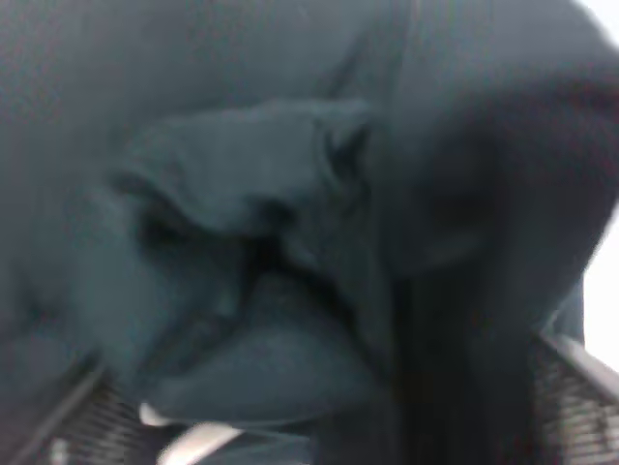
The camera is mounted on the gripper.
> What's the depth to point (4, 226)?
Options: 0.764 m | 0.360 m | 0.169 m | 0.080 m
0.169 m
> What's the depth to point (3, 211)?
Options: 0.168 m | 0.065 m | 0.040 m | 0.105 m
0.168 m
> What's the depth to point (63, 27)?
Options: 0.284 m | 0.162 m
0.162 m
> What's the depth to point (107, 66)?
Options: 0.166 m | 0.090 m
0.166 m
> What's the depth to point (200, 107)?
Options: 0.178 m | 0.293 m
0.178 m
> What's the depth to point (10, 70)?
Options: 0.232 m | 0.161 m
0.161 m
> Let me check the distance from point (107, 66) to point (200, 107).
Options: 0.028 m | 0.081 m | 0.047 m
0.028 m
